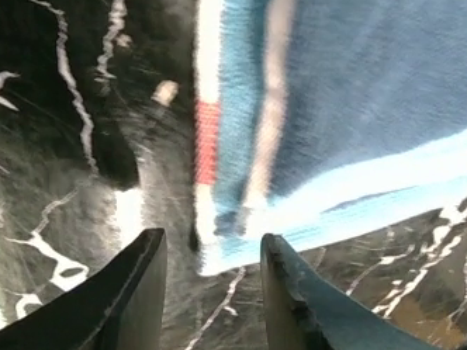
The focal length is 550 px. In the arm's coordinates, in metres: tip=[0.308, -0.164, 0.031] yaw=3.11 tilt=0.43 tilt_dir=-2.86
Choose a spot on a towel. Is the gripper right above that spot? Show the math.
Towel: pixel (435, 7)
Spot straight below the gripper: (186, 198)
Offset right in the picture ~ 0.065 m
Offset up in the picture ~ 0.053 m
Picture right, in the arm's axes = (cos(yaw), sin(yaw)) = (cos(3.11), sin(3.11)) = (-1.000, 0.032)
Picture up, in the arm's axes = (-sin(yaw), cos(yaw)) = (-0.032, -1.000)
Move = offset right * picture right + offset up * picture up = 0.065 * (-1.000, 0.032) + 0.053 * (-0.032, -1.000) = (-0.067, -0.051) m
New position = tip + move = (0.308, -0.164) + (-0.067, -0.051) = (0.241, -0.215) m
Distance to move = sqrt((-0.067)**2 + (-0.051)**2) = 0.084 m
Lined up (within 0.02 m)? 0.084 >= 0.02, so no
